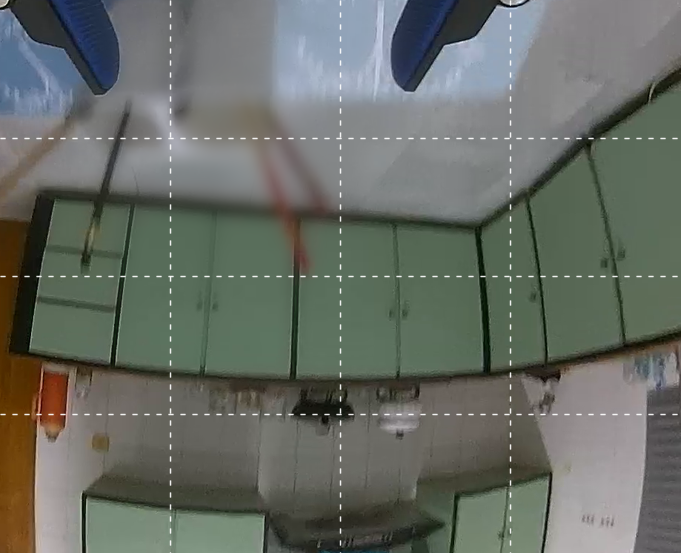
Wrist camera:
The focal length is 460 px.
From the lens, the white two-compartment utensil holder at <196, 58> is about 27 cm away.
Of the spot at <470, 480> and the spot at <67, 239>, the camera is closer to the spot at <67, 239>.
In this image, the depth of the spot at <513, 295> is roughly 196 cm.
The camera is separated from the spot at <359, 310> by 201 cm.
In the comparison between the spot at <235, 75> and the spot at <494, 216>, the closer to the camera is the spot at <235, 75>.
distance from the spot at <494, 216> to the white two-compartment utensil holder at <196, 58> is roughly 214 cm
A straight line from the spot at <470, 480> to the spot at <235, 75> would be 257 cm long.
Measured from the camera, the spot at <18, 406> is 192 cm away.
